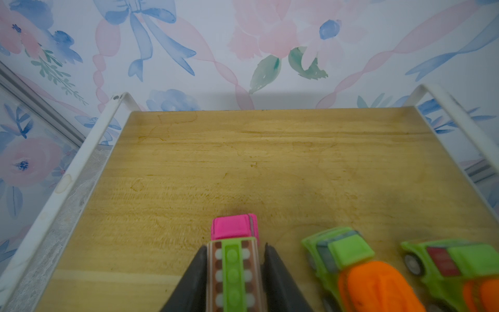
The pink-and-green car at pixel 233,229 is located 1.8 centimetres from the end effector's fingertips.
